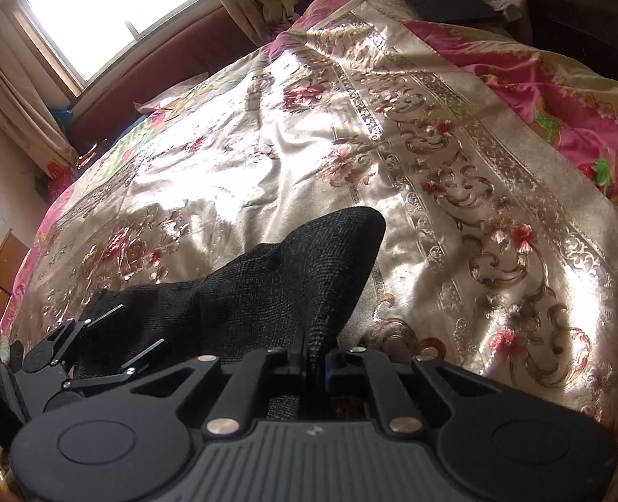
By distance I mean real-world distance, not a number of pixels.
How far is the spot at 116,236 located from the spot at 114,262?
It's about 8.8 cm.
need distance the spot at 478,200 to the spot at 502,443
25.4 cm or so.
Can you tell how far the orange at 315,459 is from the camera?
I don't see the orange anywhere in the frame.
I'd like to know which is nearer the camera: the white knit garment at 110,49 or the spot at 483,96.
I can't see the white knit garment here.
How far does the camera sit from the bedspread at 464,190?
That's 26.6 cm.
